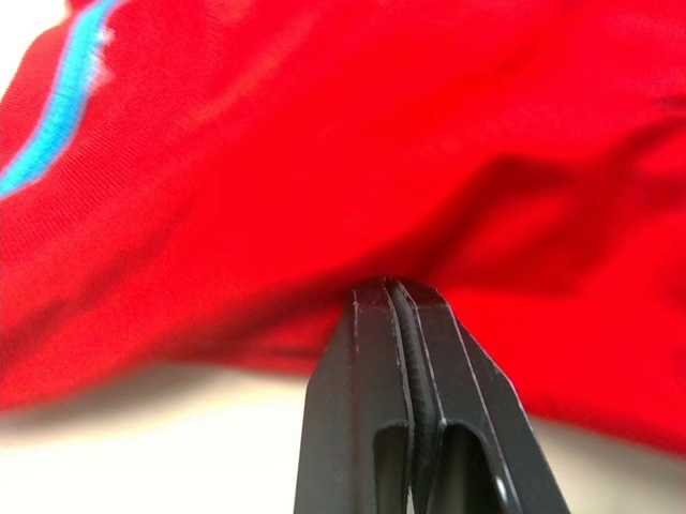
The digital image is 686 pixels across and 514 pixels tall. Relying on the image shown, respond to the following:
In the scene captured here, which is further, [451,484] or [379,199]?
[379,199]

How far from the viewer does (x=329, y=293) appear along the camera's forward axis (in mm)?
85

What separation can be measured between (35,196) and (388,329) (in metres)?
0.097

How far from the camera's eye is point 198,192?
0.098 metres

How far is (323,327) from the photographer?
8.8cm

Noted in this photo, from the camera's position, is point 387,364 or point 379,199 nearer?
point 387,364

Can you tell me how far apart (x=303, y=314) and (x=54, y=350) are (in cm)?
5.6

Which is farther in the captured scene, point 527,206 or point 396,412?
point 527,206

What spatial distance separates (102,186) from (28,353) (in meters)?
0.042

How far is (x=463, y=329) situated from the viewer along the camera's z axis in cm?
7.1

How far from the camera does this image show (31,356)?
92 millimetres

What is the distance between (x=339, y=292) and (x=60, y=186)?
0.079 m

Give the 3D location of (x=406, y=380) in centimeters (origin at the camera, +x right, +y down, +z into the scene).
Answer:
(0.9, 1.8, 6.1)

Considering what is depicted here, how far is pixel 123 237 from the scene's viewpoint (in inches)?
3.77

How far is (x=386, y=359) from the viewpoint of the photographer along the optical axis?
2.54 inches

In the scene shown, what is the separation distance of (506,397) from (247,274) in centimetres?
5.3

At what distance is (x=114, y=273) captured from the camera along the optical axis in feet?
0.308

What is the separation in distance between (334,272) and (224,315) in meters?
0.024

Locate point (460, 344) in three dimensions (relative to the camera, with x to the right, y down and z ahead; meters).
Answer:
(0.019, 0.014, 0.068)

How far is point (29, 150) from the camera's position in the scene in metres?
0.114

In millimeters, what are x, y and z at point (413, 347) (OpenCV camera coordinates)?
(11, 14, 67)
